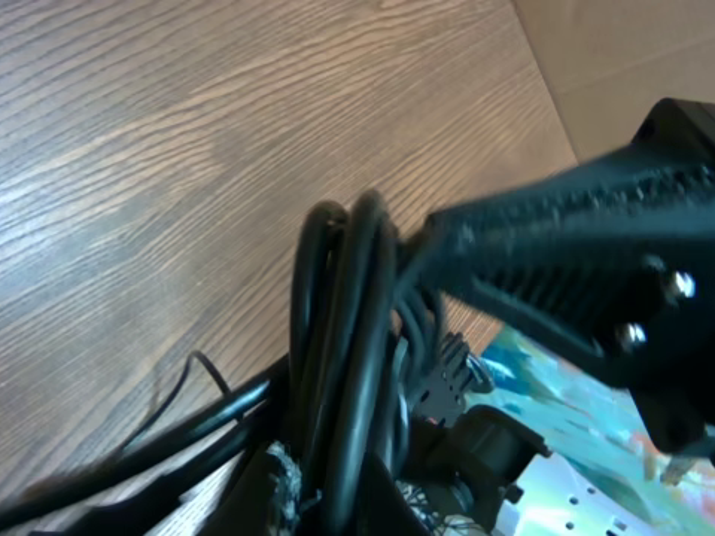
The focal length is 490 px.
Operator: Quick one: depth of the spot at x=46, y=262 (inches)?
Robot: The spot at x=46, y=262 sits about 13.4 inches away.
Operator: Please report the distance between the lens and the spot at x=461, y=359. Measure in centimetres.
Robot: I'd estimate 56.8 centimetres.
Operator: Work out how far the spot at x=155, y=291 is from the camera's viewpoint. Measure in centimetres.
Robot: Roughly 38.7 centimetres.
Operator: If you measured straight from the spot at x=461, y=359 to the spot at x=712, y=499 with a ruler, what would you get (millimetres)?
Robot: Just about 867 millimetres.
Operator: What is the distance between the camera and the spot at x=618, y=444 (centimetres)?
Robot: Depth: 112.8 centimetres.
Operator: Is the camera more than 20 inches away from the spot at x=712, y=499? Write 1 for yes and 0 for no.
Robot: 1
